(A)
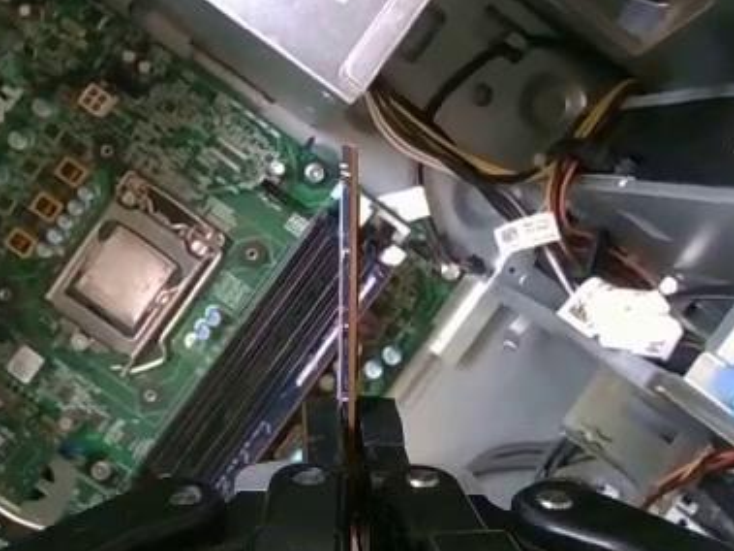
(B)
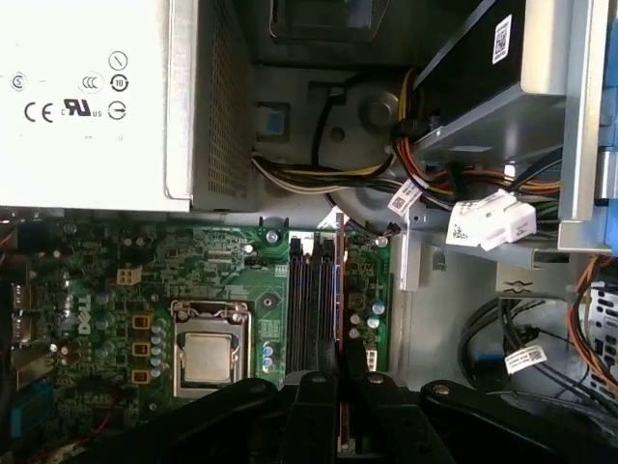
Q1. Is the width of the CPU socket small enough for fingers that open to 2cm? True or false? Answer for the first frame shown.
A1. false

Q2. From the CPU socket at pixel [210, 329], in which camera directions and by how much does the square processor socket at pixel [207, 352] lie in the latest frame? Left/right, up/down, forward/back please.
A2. left by 0.3cm, down by 1.6cm, forward by 0.1cm

